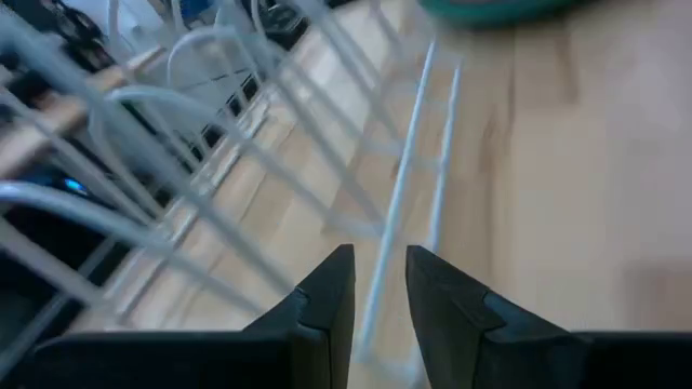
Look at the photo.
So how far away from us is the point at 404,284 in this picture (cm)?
I'd say 20.5 cm.
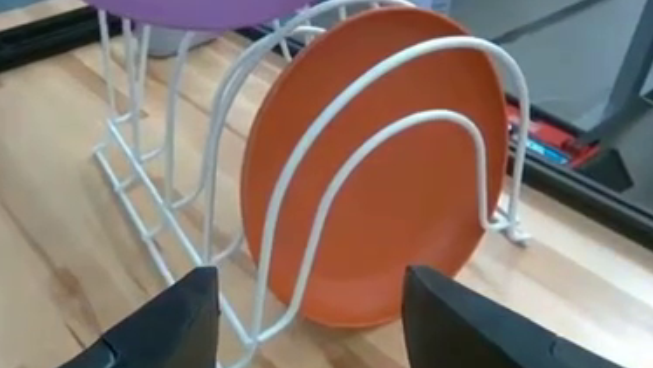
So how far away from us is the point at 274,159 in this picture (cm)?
I'd say 31.1 cm.
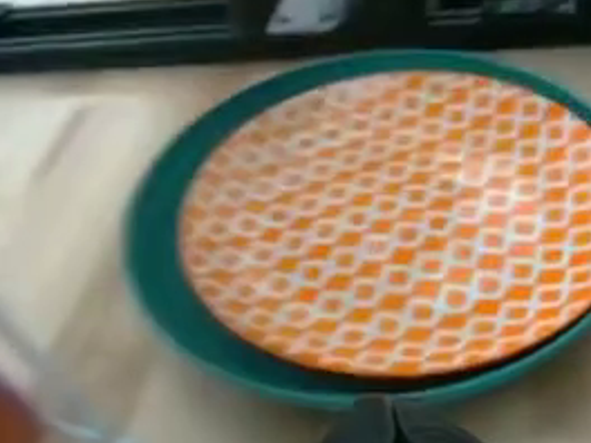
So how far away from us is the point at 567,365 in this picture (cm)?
I'd say 30.8 cm.
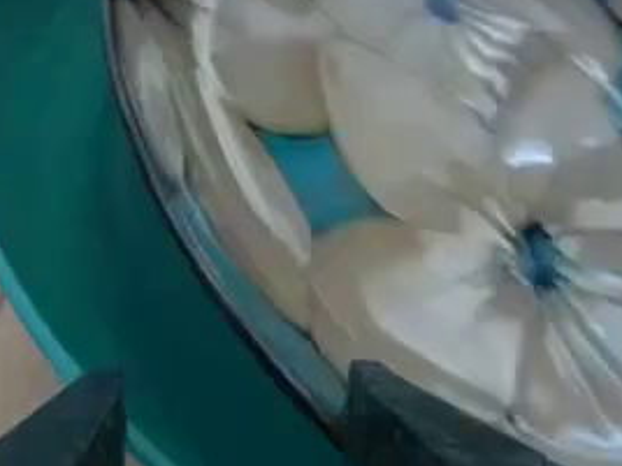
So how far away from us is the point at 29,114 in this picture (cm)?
I'd say 17.5 cm.
